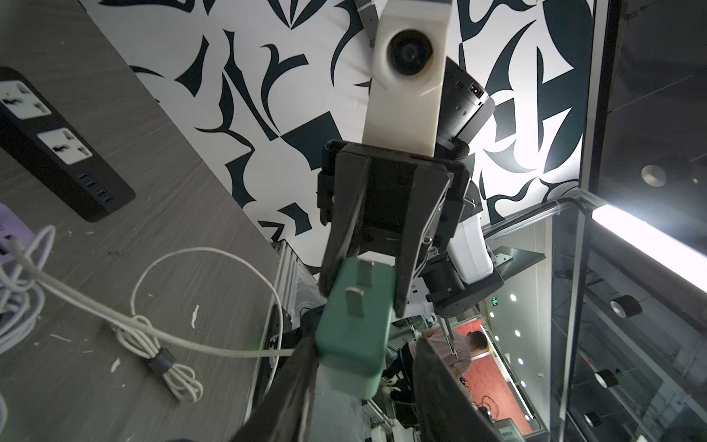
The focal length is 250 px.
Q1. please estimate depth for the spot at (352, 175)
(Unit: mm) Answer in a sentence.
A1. The camera is 137 mm from the spot at (352, 175).

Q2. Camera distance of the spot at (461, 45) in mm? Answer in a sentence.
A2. It's about 570 mm away.

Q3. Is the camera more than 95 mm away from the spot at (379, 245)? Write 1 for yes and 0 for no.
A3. 1

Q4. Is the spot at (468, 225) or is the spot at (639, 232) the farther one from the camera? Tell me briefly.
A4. Farther: the spot at (639, 232)

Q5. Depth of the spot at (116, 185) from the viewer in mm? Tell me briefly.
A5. Around 317 mm.

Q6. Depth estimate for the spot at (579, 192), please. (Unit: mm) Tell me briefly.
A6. 810 mm, roughly.

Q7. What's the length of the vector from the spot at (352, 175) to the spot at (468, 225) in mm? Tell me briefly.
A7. About 244 mm apart.

